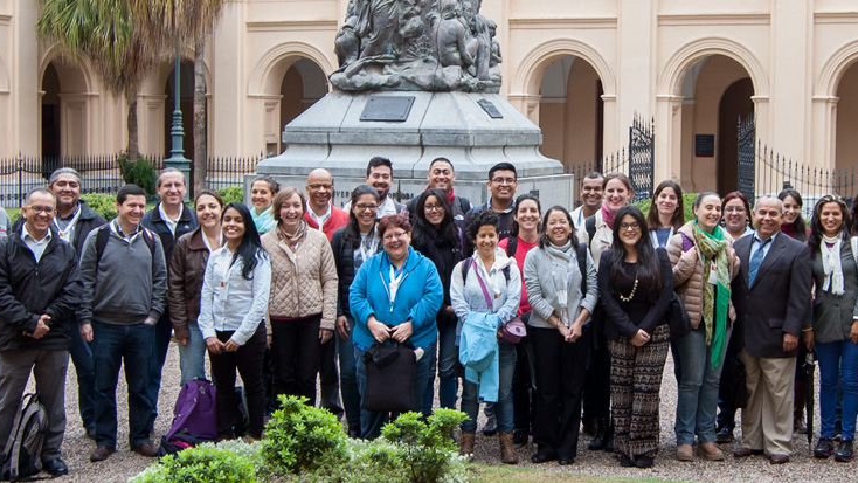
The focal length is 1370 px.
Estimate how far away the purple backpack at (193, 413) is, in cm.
729.7
